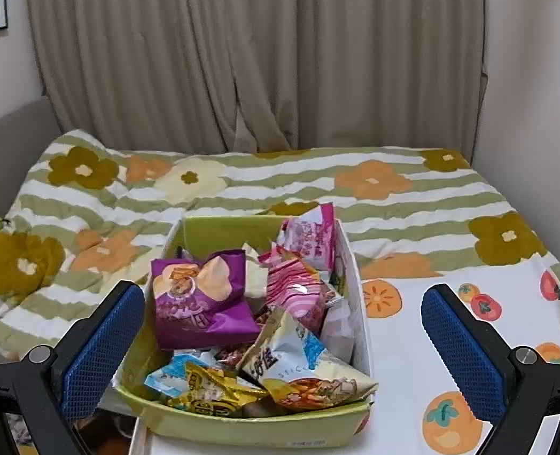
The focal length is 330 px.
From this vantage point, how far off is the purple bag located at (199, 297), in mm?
350 millimeters
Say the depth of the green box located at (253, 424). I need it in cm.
27.4 centimeters
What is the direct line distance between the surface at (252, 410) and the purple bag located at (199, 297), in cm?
13.6 centimeters
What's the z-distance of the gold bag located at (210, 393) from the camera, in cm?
29.6 centimeters
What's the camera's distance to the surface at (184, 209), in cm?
116.9 centimeters
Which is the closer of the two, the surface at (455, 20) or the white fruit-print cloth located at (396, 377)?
the white fruit-print cloth located at (396, 377)
